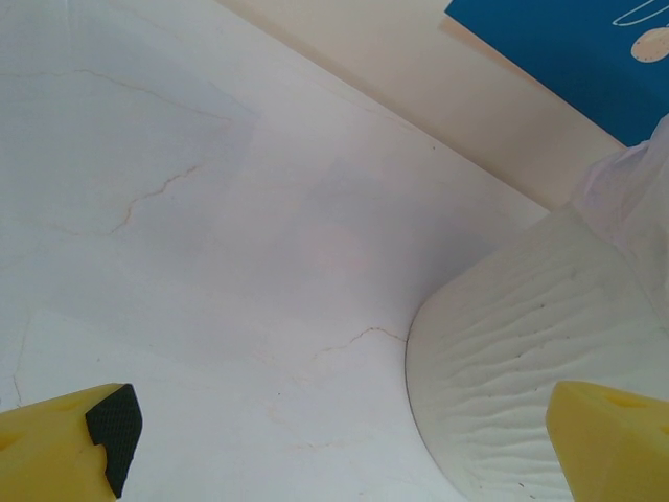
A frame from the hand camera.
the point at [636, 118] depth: 46.3 cm
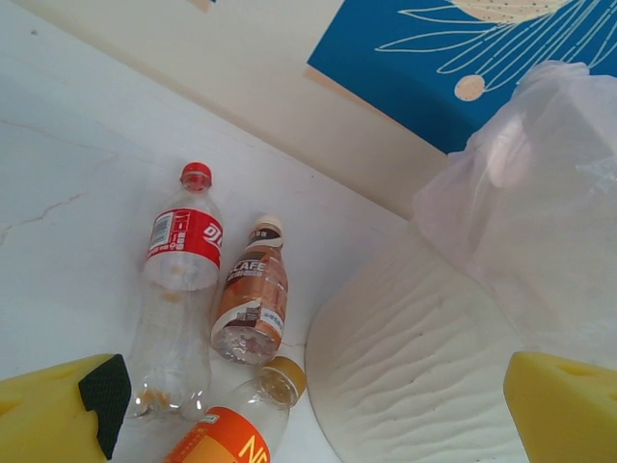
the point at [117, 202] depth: 36.2 cm
